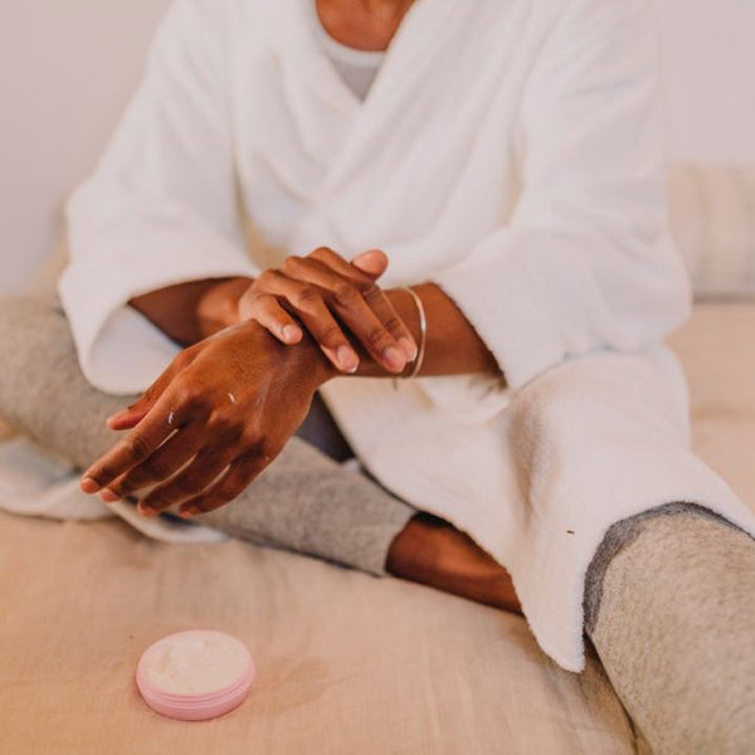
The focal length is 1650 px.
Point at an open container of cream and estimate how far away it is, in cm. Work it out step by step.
Pixel: (195, 675)
Edge pixels: (136, 681), (253, 668)
Span in the image = √((253 − 136)² + (681 − 668)²) = 118 px
True span ≈ 7.5 cm
Distance from the camera = focal length × true span ÷ span in the image = 1650 × 7.5 ÷ 118 = 104.9 cm
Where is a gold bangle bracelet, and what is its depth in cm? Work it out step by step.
Pixel: (420, 331)
Edge pixels: (415, 291), (418, 374)
Span in the image = √((418 − 415)² + (374 − 291)²) = 83 px
True span ≈ 6.0 cm
Distance from the camera = focal length × true span ÷ span in the image = 1650 × 6.0 ÷ 83 = 119.3 cm
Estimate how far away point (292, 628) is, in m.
1.147
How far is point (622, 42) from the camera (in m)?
1.288
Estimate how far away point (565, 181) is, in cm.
125.6
